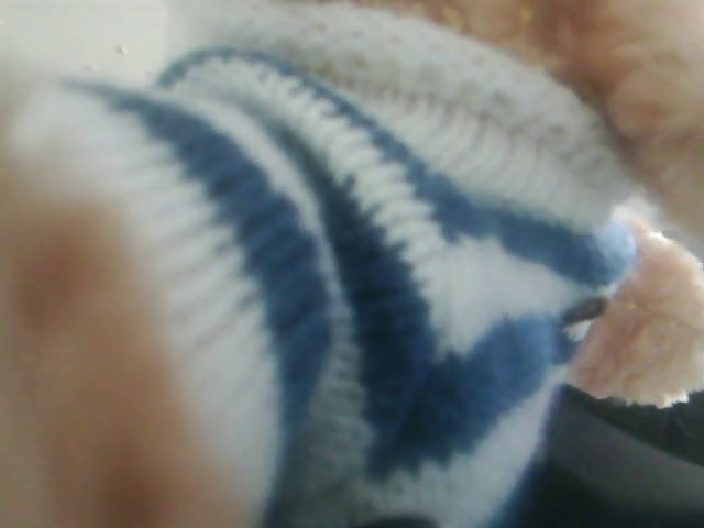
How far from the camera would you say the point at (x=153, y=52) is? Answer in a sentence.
Its depth is about 8.8 inches.
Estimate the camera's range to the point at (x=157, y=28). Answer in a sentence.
I'd estimate 8.9 inches.
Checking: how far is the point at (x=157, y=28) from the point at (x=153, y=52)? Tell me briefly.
Estimated: 0.4 inches.
